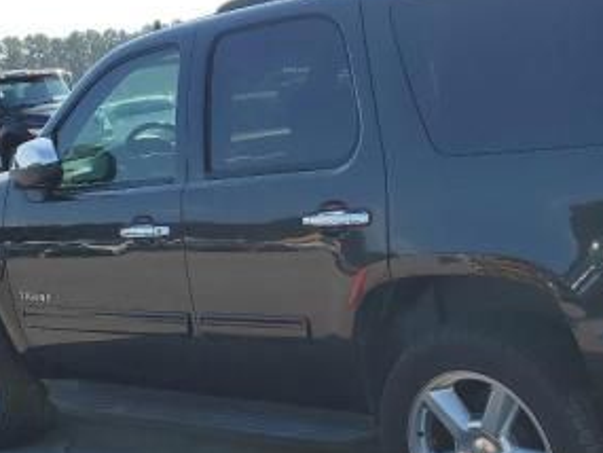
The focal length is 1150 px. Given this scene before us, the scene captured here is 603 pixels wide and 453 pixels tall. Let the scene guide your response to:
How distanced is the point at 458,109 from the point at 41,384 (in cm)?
278

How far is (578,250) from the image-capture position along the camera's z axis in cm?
314

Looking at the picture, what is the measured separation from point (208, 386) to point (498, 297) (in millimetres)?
1435

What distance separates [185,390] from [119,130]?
3.55 feet

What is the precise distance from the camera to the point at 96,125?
16.1 ft

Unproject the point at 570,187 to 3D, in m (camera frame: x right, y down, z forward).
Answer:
(0.75, -0.11, 3.16)

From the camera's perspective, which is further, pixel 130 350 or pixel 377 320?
pixel 130 350

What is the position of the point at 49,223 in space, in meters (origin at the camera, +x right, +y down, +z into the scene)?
(-1.04, -0.01, 4.95)

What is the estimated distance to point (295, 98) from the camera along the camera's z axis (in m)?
4.04

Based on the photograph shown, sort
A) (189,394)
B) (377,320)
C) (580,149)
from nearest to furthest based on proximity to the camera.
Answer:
(580,149), (377,320), (189,394)

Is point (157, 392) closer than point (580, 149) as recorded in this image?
No

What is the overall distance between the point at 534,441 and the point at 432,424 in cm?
37

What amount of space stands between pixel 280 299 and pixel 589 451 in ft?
4.14

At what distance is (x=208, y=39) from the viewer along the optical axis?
439 centimetres

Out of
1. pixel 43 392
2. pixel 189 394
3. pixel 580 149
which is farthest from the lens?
pixel 43 392

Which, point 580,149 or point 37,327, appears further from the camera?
point 37,327

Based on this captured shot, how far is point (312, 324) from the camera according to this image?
155 inches

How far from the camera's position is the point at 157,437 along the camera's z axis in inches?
220

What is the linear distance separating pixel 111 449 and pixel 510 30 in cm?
303

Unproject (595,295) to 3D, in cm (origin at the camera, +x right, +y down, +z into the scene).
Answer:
(82, 19, 313)

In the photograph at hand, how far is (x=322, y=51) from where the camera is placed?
396cm

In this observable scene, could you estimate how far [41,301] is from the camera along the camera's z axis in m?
5.10

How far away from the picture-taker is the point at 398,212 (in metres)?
3.58
